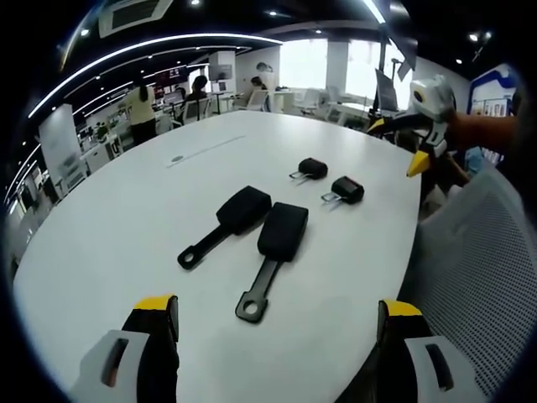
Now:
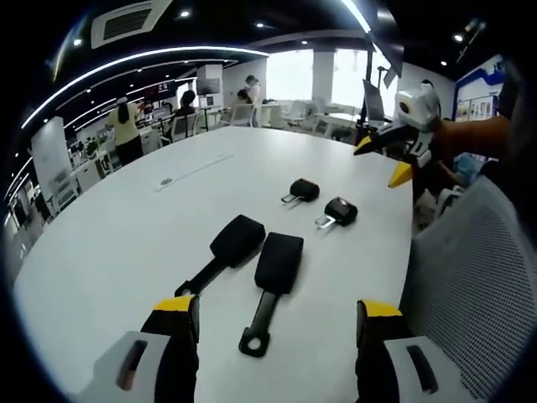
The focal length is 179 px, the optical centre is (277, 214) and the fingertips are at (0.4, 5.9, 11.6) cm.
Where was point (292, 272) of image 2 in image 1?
[295, 241]
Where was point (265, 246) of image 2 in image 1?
[270, 214]
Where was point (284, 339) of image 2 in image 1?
[283, 306]
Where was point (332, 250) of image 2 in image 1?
[337, 225]
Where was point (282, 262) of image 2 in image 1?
[286, 229]
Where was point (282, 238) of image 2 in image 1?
[287, 208]
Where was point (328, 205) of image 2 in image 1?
[335, 182]
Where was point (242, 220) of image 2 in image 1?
[249, 190]
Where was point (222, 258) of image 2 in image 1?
[227, 225]
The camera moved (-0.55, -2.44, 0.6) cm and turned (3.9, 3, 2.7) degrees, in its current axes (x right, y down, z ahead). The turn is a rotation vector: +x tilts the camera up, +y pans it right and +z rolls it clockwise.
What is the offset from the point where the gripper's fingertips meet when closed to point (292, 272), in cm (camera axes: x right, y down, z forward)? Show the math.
In image 1: (295, 241)
Lens distortion: too large to triangulate
Estimated depth ≈ 19.8 cm
Right of the camera ≈ 1.8 cm
Down from the camera ≈ 6.6 cm
Offset = (right, down, depth) − fingertips = (1.8, 6.6, 19.8) − (0.4, 5.9, 11.6) = (1.4, 0.7, 8.2) cm
Would closing now pinch that exact spot? no
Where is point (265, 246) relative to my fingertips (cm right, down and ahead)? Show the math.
In image 1: (270, 214)
Lens distortion: small
Without the rotation = (270, 214) rotated by (-3.9, -3, -2.7) degrees = (261, 227)
Disparity in y = 227 − 246 = -19 px
Pixels from centre = 227 − 214 = 13 px
Depth = (focal length × move down − pixels from centre × move ahead) / disparity = (179 × (-2.44) − 13 × 0.6) / (-19) = (-436.76 − 7.8) / (-19) = -444.56 / (-19) = 23.4 cm
Right of the camera = (x − centre x) × depth / focal length = (265 − 277) × 23.4 / 179 = -1.6 cm
Down from the camera = (y − centre y) × depth / focal length = (246 − 214) × 23.4 / 179 = 4.2 cm
Offset = (right, down, depth) − fingertips = (-1.6, 4.2, 23.4) − (0.4, 5.9, 11.6) = (-2.0, -1.7, 11.8) cm
Would closing now pinch that exact spot? no
